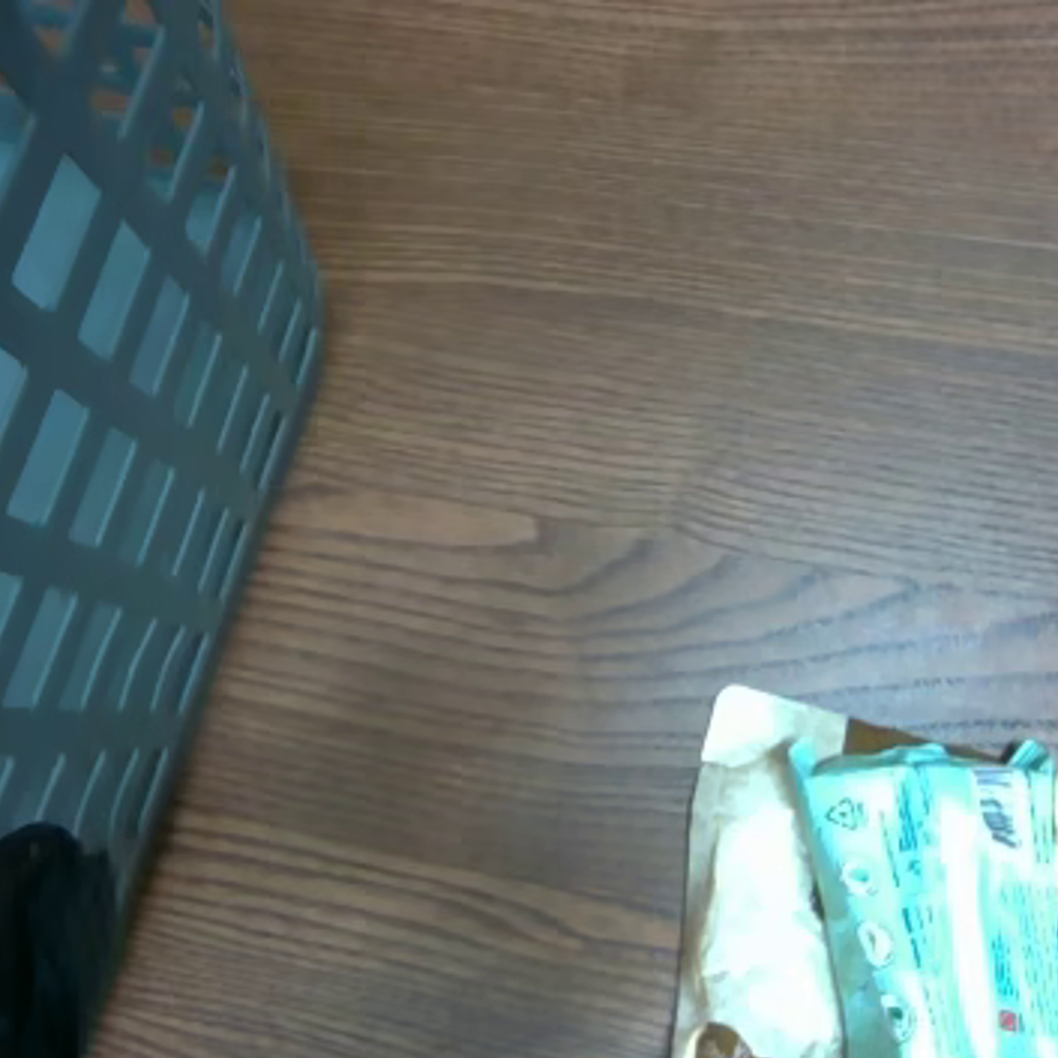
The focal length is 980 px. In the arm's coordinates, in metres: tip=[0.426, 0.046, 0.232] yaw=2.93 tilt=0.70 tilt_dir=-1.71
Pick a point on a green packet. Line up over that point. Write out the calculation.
Green packet: pixel (933, 825)
Where the gripper would land: (601, 815)
Gap right in the picture ~ 0.097 m
Gap up in the picture ~ -0.001 m
Picture right, in the arm's axes = (cos(yaw), sin(yaw)) = (cos(2.93), sin(2.93)) = (-0.978, 0.210)
Picture up, in the arm's axes = (-sin(yaw), cos(yaw)) = (-0.210, -0.978)
Move = gap right * picture right + gap up * picture up = 0.097 * (-0.978, 0.210) + (-0.001) * (-0.210, -0.978) = (-0.095, 0.021) m
New position = tip + move = (0.426, 0.046) + (-0.095, 0.021) = (0.331, 0.067) m
Length of the move = sqrt((-0.095)**2 + 0.021**2) = 0.097 m
Lined up before moving (within 0.02 m)? 0.097 >= 0.02, so no
